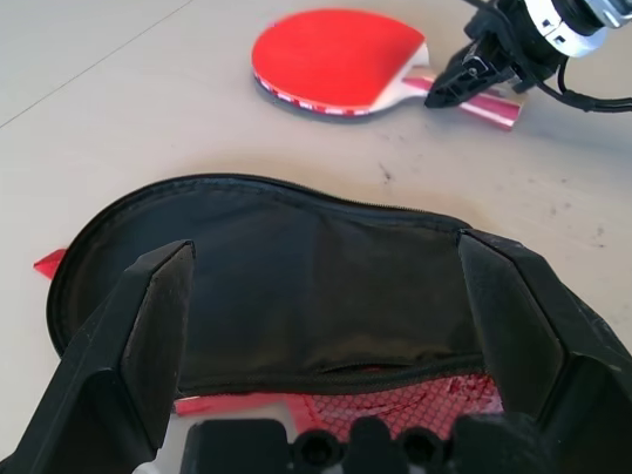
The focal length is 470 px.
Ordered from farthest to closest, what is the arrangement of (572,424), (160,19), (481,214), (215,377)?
(160,19) > (481,214) > (215,377) > (572,424)

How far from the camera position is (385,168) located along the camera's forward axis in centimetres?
35.3

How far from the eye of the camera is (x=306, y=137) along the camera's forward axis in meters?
0.378

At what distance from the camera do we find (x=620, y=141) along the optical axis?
0.375 m

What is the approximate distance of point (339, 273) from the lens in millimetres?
277

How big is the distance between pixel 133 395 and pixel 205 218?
23.4 cm

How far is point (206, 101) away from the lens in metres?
0.413

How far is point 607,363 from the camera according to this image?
7.3 centimetres

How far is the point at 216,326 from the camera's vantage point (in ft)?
0.828

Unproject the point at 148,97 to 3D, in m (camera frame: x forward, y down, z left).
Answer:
(0.416, -0.127, 0.153)

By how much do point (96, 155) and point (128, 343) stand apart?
1.065ft

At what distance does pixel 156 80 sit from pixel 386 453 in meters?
0.448

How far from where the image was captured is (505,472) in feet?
0.192

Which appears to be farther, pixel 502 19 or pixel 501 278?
pixel 502 19

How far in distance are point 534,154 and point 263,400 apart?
0.913 feet

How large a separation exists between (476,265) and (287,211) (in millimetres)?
209

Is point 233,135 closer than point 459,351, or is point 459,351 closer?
point 459,351

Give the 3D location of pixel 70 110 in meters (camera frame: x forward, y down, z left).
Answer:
(0.401, -0.112, 0.218)

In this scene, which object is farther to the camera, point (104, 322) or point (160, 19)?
point (160, 19)

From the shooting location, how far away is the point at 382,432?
6.3cm

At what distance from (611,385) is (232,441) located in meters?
0.056

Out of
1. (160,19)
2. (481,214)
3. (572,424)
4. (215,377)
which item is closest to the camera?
(572,424)

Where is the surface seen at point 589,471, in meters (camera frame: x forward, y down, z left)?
(0.075, 0.037, -0.043)
